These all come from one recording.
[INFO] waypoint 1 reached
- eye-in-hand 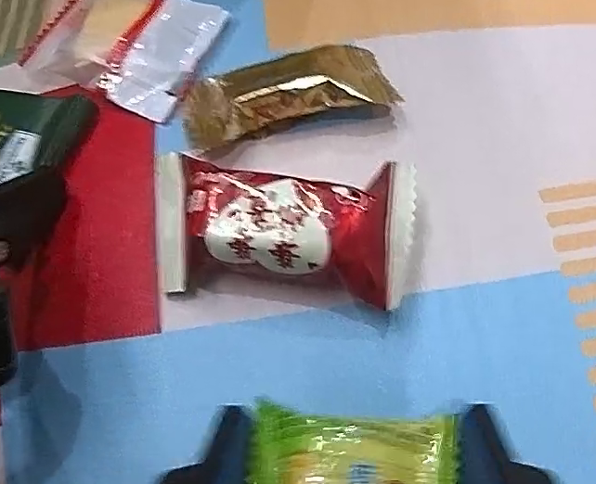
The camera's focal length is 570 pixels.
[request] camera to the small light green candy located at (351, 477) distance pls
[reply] Approx. 0.111m.
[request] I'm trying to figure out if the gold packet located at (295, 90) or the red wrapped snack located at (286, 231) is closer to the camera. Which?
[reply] The red wrapped snack.
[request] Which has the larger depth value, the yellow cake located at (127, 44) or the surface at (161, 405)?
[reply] The yellow cake located at (127, 44).
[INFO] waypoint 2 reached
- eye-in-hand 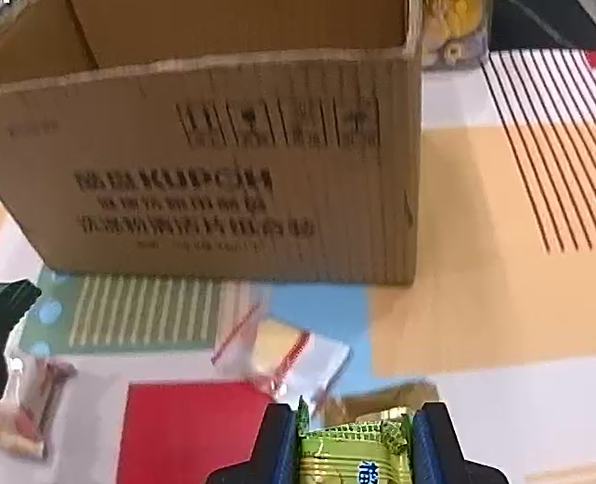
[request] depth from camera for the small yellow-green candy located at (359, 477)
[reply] Approx. 0.106m.
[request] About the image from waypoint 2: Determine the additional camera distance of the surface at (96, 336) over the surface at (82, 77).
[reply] Approx. 0.100m.
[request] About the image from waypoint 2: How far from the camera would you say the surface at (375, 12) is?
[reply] Approx. 0.328m.
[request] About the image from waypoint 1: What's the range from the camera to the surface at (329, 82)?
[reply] Approx. 0.144m.
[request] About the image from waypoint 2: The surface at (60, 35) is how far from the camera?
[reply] Approx. 0.346m.
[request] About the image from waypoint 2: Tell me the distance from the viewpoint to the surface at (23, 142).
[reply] Approx. 0.255m.
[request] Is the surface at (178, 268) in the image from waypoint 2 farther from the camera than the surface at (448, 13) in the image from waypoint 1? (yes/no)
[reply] Yes.
